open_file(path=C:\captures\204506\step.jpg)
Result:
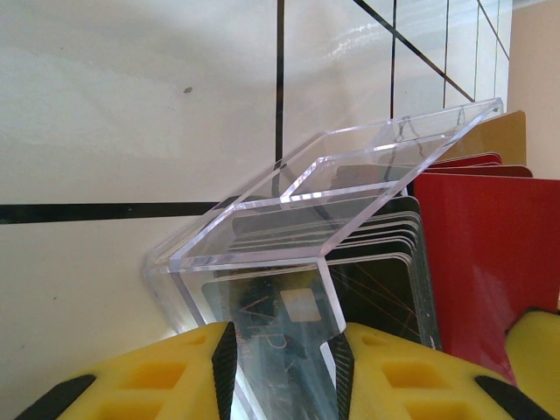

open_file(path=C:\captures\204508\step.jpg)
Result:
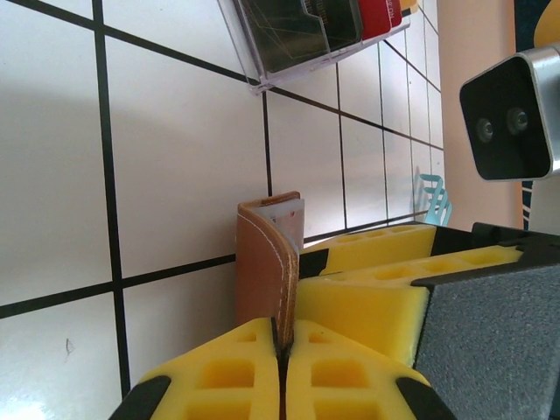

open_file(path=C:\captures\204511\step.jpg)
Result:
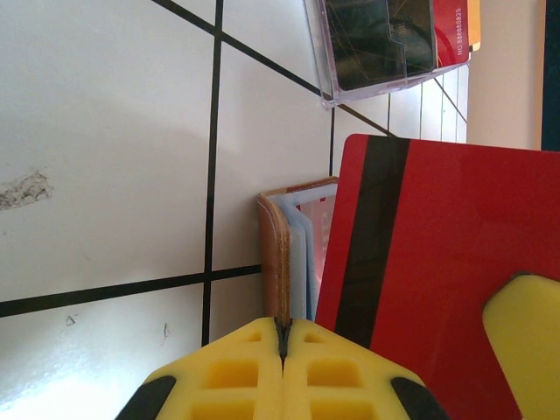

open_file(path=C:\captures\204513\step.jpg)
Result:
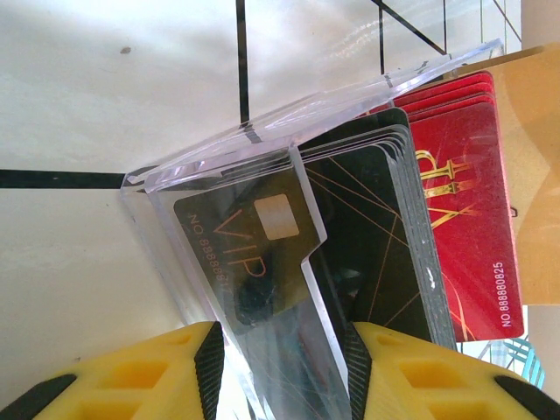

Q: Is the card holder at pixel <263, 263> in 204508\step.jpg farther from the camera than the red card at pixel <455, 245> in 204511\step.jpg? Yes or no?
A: yes
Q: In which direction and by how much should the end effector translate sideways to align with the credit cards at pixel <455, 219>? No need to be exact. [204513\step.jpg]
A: 54 mm right
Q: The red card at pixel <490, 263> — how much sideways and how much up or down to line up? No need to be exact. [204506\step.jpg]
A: 62 mm right, 13 mm up
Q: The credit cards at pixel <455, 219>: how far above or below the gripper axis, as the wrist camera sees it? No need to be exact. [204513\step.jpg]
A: 22 mm up
